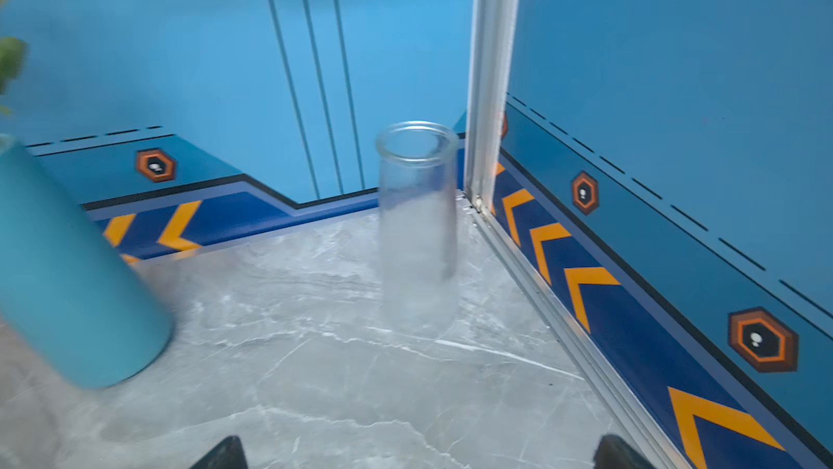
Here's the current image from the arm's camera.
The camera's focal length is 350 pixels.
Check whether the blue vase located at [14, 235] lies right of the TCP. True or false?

false

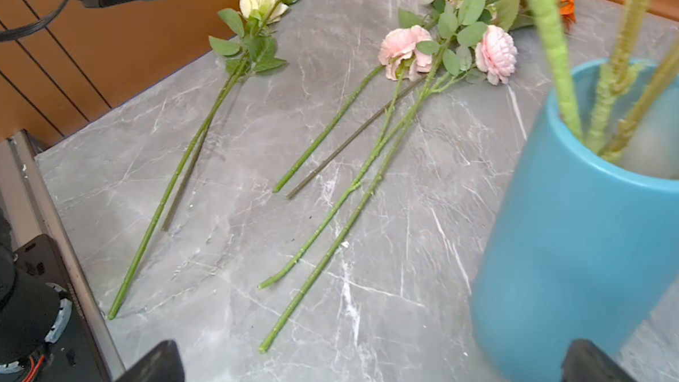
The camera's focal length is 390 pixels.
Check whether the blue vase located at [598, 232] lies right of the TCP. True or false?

true

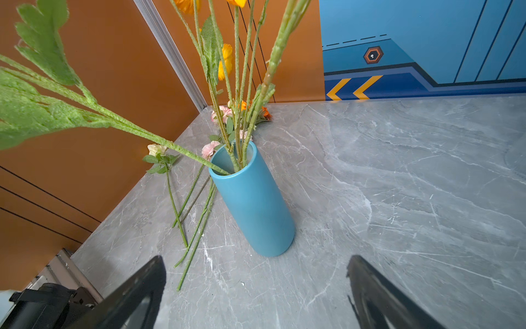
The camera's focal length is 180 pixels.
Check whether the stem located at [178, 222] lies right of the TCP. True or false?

false

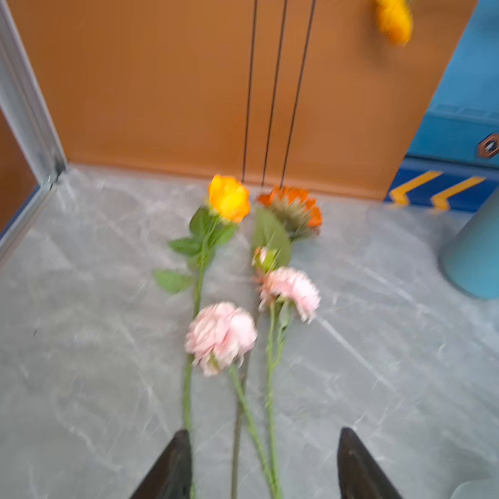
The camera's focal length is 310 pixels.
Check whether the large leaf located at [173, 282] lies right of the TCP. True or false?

false

